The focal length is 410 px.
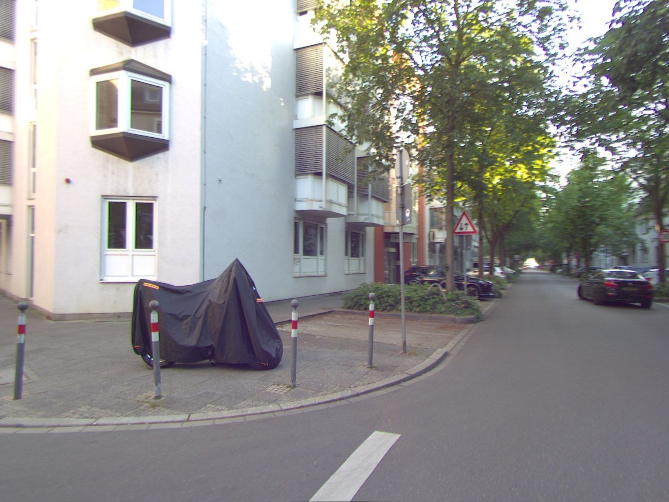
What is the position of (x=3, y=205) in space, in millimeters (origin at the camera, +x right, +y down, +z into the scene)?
(-13486, -1793, 17095)

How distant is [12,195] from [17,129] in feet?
8.97

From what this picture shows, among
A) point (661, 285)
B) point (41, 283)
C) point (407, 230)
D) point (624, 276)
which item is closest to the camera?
point (41, 283)

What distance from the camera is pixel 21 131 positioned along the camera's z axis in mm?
14961

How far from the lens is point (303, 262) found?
1626 centimetres

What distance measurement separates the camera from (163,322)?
19.3ft

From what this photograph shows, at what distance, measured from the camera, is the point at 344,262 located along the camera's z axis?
1982 cm

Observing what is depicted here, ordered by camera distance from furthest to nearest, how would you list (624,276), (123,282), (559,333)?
(624,276) → (123,282) → (559,333)

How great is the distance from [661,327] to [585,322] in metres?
1.61

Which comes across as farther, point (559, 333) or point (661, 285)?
point (661, 285)

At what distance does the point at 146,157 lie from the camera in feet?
35.1

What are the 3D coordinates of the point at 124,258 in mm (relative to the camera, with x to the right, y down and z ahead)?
(-5369, 188, 10678)

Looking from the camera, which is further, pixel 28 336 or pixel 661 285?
pixel 661 285

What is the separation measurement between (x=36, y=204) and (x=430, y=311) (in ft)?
38.8

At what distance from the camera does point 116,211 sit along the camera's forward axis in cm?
1311

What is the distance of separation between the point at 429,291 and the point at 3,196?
17.4 meters

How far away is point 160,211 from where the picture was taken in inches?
422

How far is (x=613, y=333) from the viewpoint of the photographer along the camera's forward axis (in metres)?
8.97

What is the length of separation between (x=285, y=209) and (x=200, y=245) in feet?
14.7

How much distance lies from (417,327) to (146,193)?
7615 mm

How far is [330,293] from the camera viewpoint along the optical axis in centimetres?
1797

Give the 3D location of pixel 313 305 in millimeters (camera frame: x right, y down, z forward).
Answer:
(-664, 1697, 13388)

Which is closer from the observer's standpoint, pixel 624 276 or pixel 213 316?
pixel 213 316
